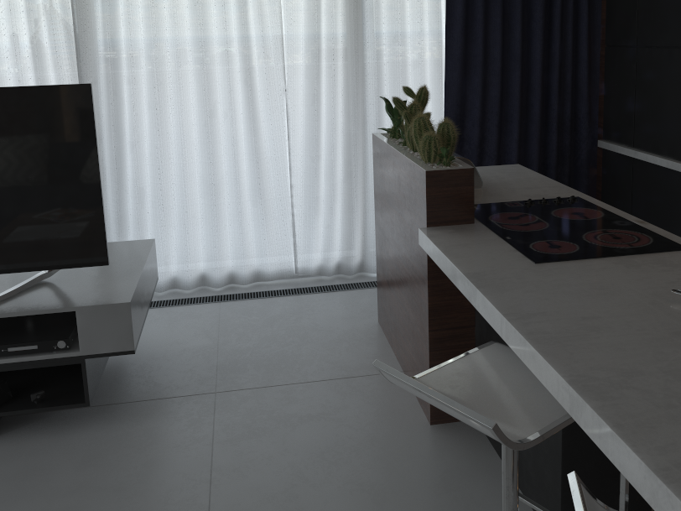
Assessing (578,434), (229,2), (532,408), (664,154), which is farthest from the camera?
(229,2)

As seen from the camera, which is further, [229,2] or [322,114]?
[322,114]

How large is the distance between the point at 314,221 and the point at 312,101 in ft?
2.32

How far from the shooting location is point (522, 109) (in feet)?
14.3

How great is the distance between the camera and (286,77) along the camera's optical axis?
4.11 metres

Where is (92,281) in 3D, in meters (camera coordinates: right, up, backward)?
(-0.98, -0.10, -3.03)

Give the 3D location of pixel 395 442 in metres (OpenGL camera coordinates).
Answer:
(0.20, -0.66, -2.74)

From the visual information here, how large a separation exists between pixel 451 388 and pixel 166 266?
9.42ft

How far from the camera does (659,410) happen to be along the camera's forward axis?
135 centimetres

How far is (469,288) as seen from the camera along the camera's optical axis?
2067mm

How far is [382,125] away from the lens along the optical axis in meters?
4.28

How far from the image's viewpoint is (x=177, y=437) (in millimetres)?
2856

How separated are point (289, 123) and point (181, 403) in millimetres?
1749

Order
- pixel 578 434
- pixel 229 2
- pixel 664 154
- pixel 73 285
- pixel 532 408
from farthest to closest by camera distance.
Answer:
pixel 229 2 → pixel 664 154 → pixel 73 285 → pixel 578 434 → pixel 532 408

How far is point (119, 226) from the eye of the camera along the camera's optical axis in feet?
13.8

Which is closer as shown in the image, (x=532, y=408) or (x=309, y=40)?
(x=532, y=408)

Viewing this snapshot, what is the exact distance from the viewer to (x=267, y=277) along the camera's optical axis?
4431 millimetres

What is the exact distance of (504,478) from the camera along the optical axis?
5.94ft

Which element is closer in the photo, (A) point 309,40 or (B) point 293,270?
(A) point 309,40

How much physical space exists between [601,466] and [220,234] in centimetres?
271

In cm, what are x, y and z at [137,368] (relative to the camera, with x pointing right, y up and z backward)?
(-90, -50, -343)

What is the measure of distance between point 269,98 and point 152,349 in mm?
1493

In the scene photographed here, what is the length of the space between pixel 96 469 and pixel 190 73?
2224 millimetres
